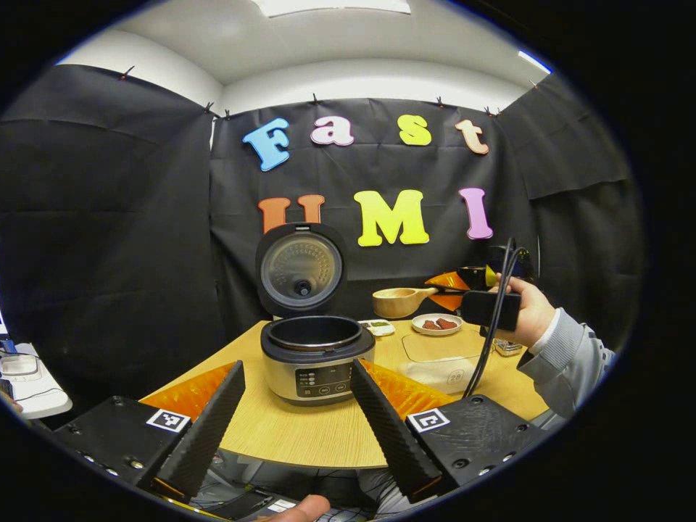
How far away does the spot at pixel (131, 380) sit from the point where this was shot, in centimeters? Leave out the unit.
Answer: 47.9
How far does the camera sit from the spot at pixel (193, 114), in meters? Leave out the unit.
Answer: 0.818
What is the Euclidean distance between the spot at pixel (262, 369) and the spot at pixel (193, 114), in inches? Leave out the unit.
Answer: 56.6
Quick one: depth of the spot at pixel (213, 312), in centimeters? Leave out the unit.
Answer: 97.2
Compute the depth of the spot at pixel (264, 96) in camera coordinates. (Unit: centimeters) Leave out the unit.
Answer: 120.3
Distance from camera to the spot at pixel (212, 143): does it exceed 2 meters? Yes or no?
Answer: No.
